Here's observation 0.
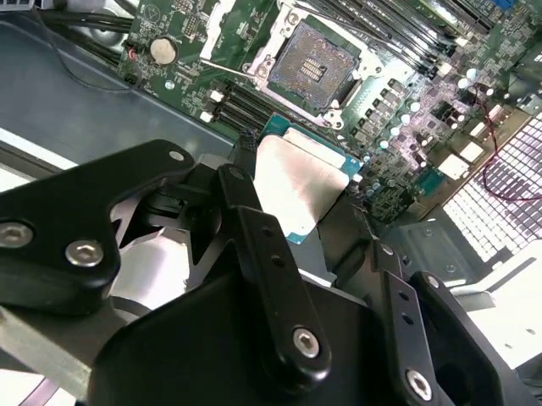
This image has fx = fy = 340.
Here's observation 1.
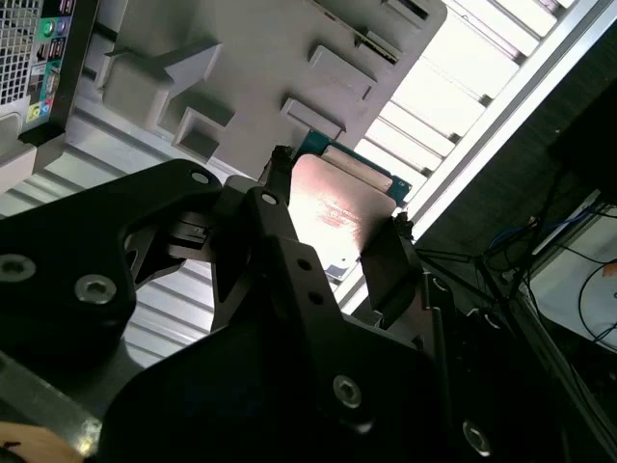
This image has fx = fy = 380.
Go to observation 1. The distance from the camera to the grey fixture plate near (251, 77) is 322 mm.
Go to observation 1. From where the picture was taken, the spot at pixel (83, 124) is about 355 mm away.
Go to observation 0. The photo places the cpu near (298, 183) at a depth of 146 mm.
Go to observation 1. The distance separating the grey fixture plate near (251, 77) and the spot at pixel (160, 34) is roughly 79 mm.
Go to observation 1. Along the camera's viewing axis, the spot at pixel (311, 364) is 63 mm out.
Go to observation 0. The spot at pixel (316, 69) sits 281 mm from the camera.
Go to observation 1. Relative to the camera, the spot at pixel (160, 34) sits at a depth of 307 mm.
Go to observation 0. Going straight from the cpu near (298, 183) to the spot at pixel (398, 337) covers 83 mm.
